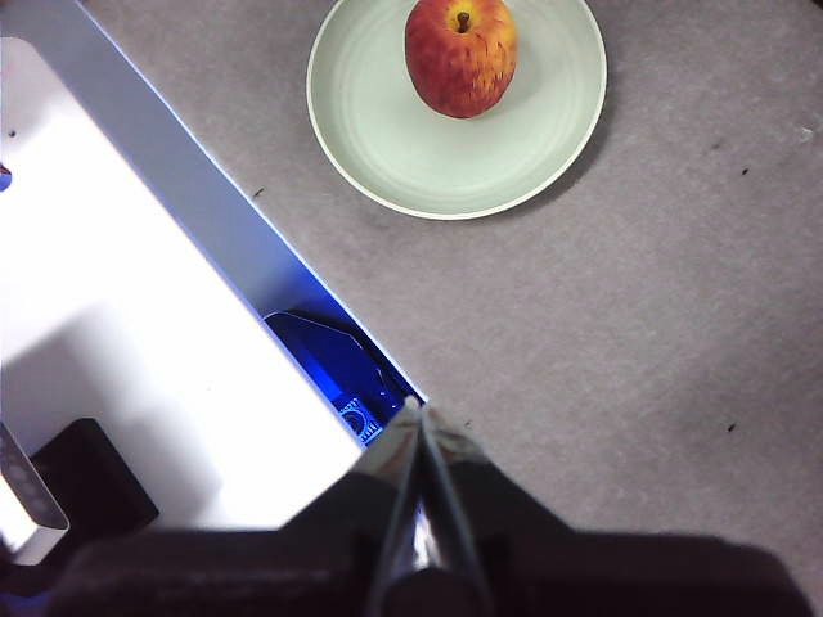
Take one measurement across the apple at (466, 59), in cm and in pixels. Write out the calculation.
Actual size ≈ 6.7 cm
Edges: (406, 59), (516, 59)
Size in the image = 516 − 406 = 110 px
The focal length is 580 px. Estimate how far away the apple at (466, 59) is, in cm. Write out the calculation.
Depth = focal length × actual size ÷ size in the image = 580 × 6.7 ÷ 110 = 35.3 cm
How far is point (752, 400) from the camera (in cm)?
36.0
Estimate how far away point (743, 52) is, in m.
0.40
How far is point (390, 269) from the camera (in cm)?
39.8
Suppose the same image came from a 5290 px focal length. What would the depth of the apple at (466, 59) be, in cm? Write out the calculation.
Depth = focal length × actual size ÷ size in the image = 5290 × 6.7 ÷ 110 = 322.2 cm
